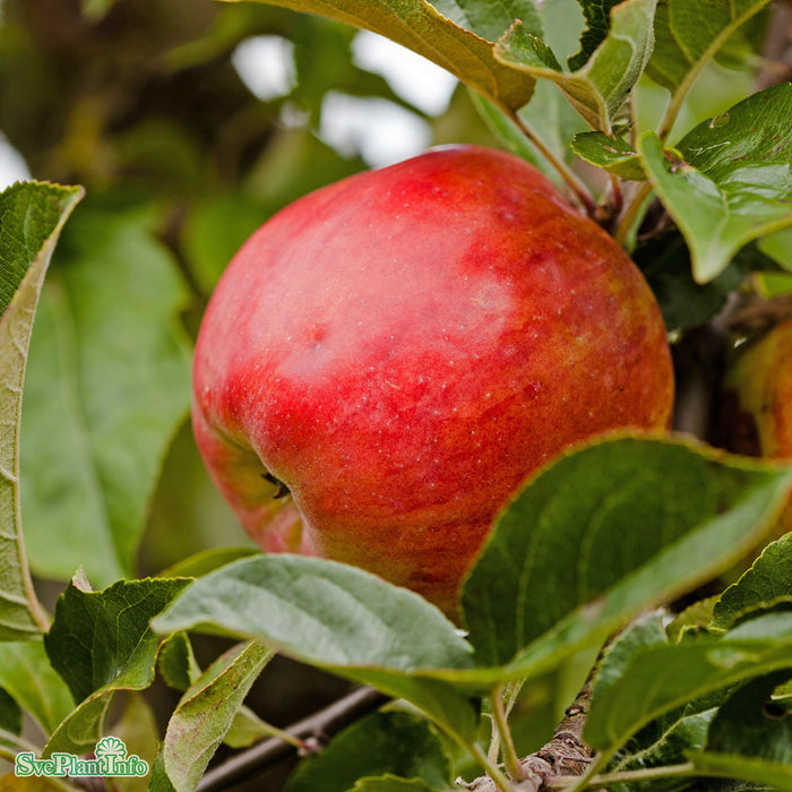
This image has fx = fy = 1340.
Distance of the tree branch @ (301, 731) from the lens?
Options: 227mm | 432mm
227mm
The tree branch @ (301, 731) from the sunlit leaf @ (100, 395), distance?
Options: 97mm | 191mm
97mm
